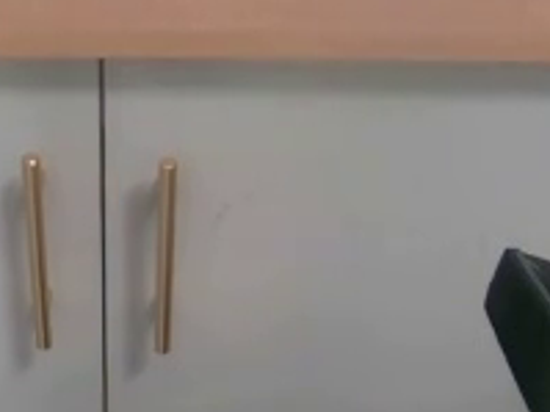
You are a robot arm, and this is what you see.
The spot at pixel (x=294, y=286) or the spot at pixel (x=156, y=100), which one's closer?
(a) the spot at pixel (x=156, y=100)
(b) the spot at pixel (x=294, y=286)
a
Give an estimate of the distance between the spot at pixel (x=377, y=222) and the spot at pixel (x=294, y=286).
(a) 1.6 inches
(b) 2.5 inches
b
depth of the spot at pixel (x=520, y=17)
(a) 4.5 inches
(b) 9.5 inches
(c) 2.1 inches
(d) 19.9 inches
d
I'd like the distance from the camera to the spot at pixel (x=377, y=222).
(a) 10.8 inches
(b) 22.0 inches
b
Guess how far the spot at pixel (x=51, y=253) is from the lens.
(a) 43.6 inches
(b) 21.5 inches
b
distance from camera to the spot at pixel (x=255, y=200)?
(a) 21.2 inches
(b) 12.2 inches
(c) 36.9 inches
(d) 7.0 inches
a
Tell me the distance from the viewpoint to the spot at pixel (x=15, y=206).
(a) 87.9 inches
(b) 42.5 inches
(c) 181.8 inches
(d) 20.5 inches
d
